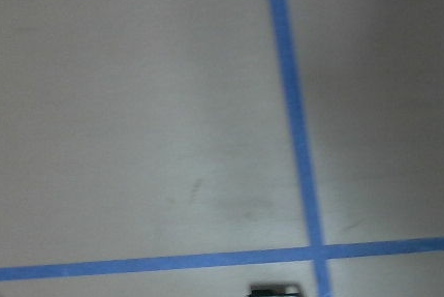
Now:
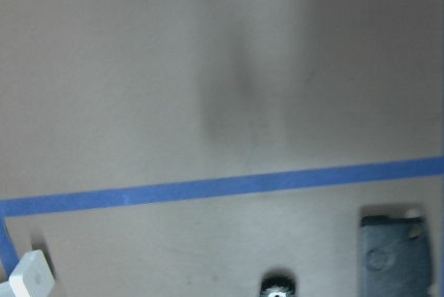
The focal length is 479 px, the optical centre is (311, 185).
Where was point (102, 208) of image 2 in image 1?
[50, 279]
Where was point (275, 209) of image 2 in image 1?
[182, 283]
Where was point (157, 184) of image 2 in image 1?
[90, 262]
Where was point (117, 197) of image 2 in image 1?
[60, 270]
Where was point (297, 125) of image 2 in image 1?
[195, 221]
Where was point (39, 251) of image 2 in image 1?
out of view
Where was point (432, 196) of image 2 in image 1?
[304, 276]
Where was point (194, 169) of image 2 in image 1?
[118, 251]
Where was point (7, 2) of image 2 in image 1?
out of view
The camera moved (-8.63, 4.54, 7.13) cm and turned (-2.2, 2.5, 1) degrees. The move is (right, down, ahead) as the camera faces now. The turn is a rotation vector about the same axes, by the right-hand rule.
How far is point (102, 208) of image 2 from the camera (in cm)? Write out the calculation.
Match in image 1: (50, 279)
Lens distortion: small
With the camera's turn undone = (50, 279) rotated by (2.2, -2.5, -1) degrees = (26, 267)
Disparity in x = 26 - 102 = -76 px
Pixels from centre = 26 - 311 = -285 px
Depth = (focal length * move right - pixels from centre * move ahead) / disparity = (479 * (-8.63) - (-285) * 7.13) / (-76) = (-4133.77 - (-2032.05)) / (-76) = -2101.72 / (-76) = 27.7 cm
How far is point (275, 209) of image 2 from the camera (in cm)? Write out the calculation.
Match in image 1: (182, 283)
Lens distortion: small
With the camera's turn undone = (182, 283) rotated by (2.2, -2.5, -1) degrees = (162, 268)
Disparity in x = 162 - 275 = -113 px
Pixels from centre = 162 - 311 = -149 px
Depth = (focal length * move right - pixels from centre * move ahead) / disparity = (479 * (-8.63) - (-149) * 7.13) / (-113) = (-4133.77 - (-1062.37)) / (-113) = -3071.4 / (-113) = 27.2 cm
